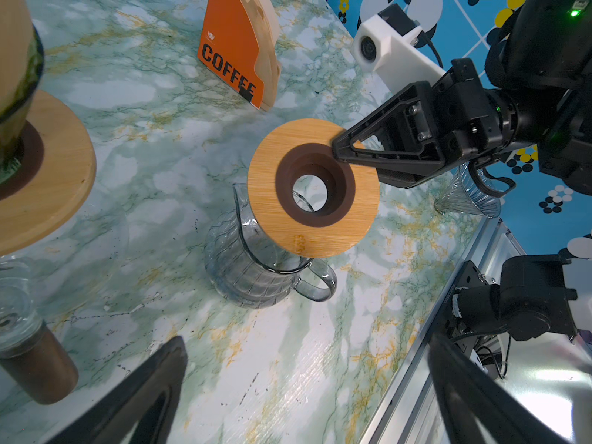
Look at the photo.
(1) Does the wooden dripper collar measure under 5.8 cm across? (yes/no)
Solution: no
(2) Which direction in the image, down or up, should the orange holder near x=231, y=49 be moved toward the wooden dripper collar?
Solution: down
(3) From the camera's view, to reach the orange holder near x=231, y=49, which way must the wooden dripper collar travel horizontally?
Solution: left
(4) The orange holder near x=231, y=49 is fixed in place. Closer to the camera or farther from it: which way does the wooden dripper collar have to go to reach it?
Solution: farther
